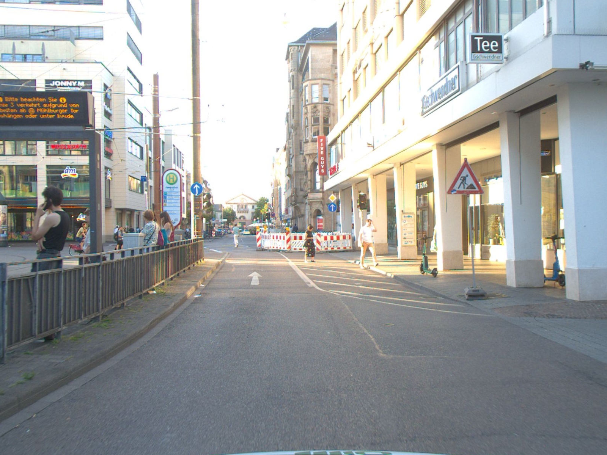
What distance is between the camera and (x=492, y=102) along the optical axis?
14.1m

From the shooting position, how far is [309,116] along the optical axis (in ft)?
224

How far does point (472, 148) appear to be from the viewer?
22.6 m

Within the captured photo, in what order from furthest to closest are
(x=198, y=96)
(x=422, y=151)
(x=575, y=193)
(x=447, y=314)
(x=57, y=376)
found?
1. (x=198, y=96)
2. (x=422, y=151)
3. (x=575, y=193)
4. (x=447, y=314)
5. (x=57, y=376)

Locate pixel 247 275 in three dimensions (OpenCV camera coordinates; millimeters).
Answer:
(-1823, 1500, 20144)

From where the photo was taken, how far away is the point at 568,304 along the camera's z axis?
470 inches

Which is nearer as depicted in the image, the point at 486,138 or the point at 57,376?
the point at 57,376

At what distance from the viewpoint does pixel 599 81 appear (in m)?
12.2

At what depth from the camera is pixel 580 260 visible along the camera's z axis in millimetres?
12274

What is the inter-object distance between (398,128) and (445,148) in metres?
2.24

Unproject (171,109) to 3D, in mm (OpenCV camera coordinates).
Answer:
(-9944, -8480, 46315)

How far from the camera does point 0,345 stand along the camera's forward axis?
6.07 m

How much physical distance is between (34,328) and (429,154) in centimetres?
1950

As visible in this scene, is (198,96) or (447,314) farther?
(198,96)

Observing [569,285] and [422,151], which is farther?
[422,151]

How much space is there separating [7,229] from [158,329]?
6818 centimetres

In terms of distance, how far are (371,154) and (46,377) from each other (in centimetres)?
2371

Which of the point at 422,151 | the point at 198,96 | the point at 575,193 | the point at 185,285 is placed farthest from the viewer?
the point at 198,96

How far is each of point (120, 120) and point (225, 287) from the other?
200 feet

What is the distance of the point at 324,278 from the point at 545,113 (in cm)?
801

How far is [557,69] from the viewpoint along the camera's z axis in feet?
36.8

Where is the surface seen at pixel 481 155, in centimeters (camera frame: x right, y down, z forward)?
(724, -278, 2480)

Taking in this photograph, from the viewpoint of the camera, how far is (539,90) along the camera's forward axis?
42.1 feet
